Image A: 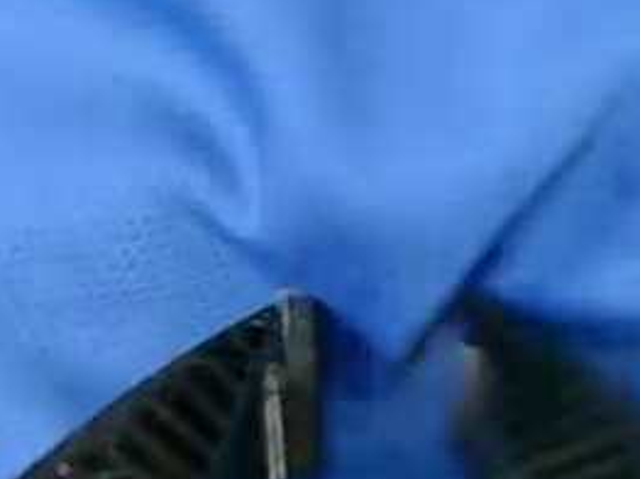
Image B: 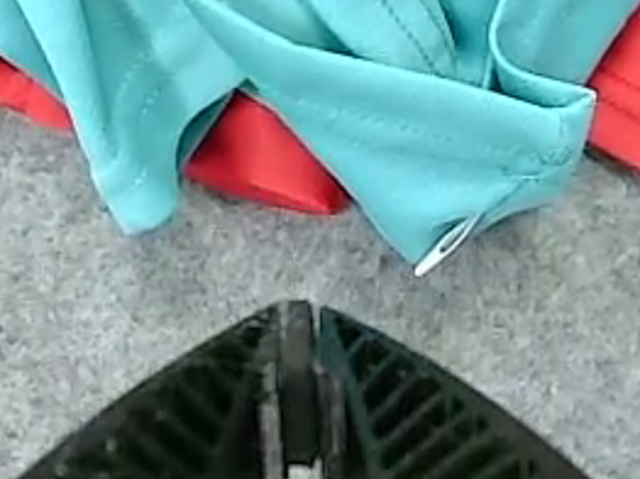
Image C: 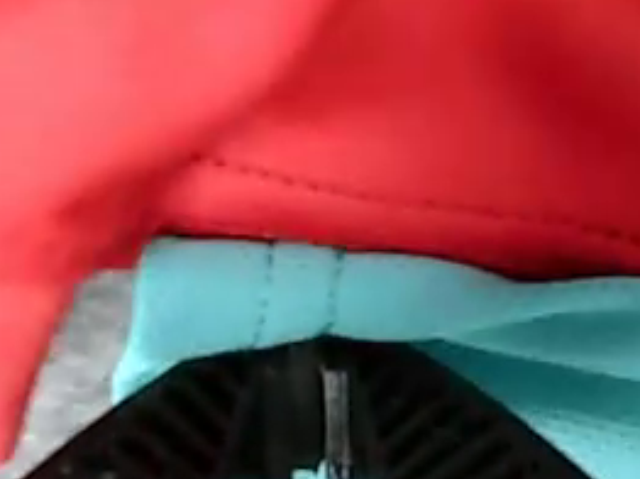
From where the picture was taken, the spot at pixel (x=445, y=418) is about 4.3 inches away.
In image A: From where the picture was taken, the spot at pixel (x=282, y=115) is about 5.1 inches away.
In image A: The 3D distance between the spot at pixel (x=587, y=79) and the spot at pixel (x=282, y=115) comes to 1.4 inches.
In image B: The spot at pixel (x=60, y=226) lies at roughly 10.6 inches from the camera.
